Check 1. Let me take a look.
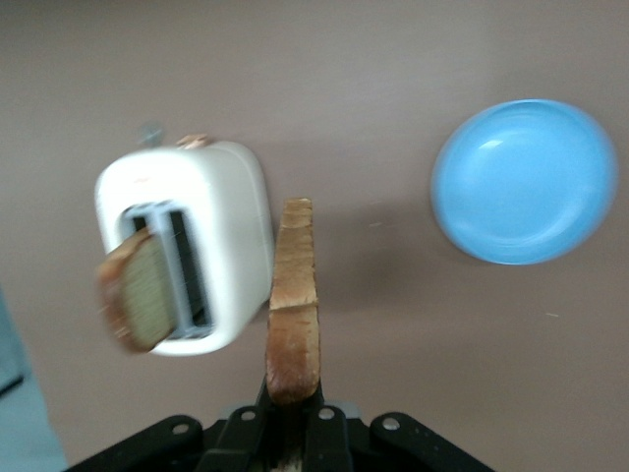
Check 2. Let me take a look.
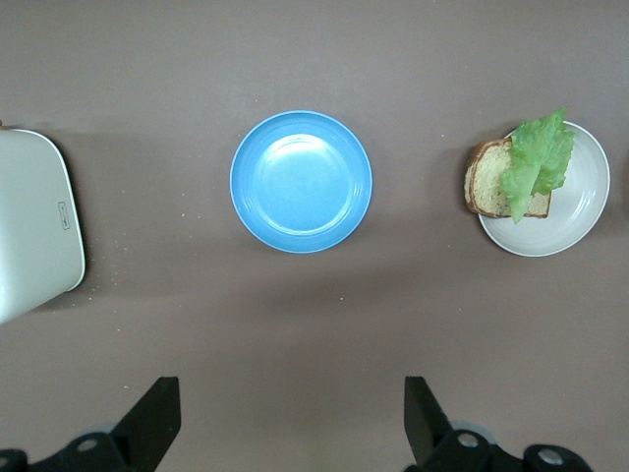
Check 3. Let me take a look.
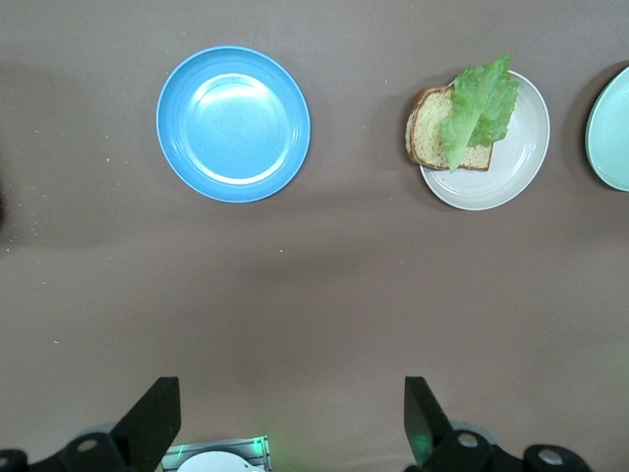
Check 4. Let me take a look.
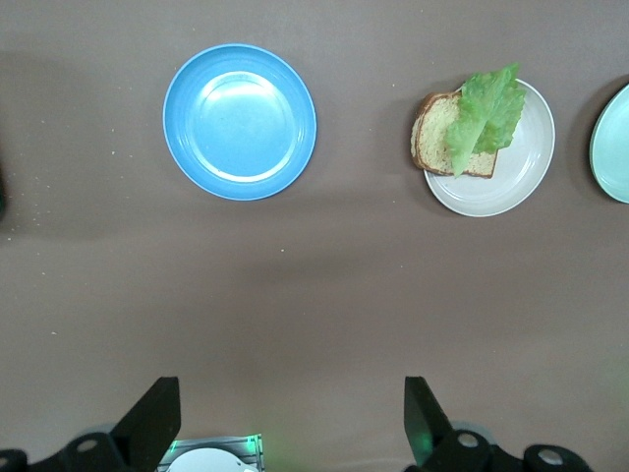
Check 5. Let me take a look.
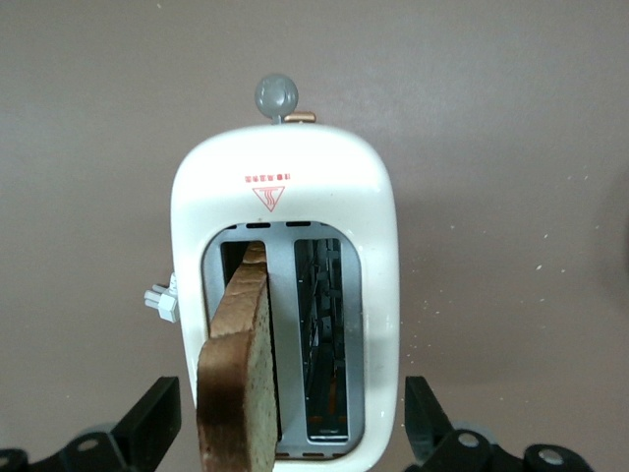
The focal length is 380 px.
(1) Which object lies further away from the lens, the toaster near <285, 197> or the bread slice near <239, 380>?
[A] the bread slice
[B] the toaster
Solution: B
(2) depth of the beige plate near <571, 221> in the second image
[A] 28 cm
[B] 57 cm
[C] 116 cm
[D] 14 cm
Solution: B
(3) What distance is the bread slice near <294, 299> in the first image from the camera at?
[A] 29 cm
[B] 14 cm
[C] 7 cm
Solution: B
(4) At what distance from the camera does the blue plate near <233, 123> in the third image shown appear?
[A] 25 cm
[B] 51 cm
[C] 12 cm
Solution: B
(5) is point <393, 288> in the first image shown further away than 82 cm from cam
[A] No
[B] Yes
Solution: A
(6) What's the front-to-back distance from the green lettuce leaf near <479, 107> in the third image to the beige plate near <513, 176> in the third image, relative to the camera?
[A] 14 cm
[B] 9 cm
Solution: B
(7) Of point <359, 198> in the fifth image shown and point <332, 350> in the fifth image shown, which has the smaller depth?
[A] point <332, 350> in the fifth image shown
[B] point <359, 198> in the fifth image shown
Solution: B
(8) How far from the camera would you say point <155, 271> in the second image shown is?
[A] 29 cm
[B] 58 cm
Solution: B
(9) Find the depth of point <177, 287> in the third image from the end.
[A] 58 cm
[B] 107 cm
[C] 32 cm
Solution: A
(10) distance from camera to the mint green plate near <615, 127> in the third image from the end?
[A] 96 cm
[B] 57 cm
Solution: B
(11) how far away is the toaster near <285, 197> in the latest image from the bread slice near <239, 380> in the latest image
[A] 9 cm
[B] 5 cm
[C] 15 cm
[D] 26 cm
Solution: A
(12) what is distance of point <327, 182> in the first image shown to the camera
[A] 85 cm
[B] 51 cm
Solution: B
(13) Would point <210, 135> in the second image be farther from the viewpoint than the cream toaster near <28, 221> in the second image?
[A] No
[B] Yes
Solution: B
